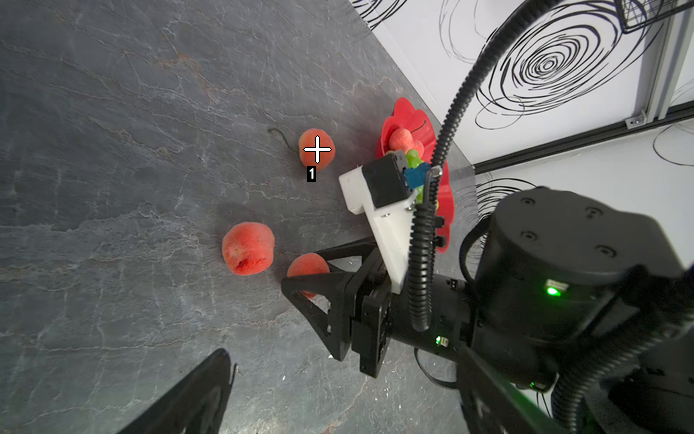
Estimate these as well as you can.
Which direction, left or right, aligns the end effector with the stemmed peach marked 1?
Left.
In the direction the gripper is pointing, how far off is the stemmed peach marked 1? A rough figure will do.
Around 8 inches.
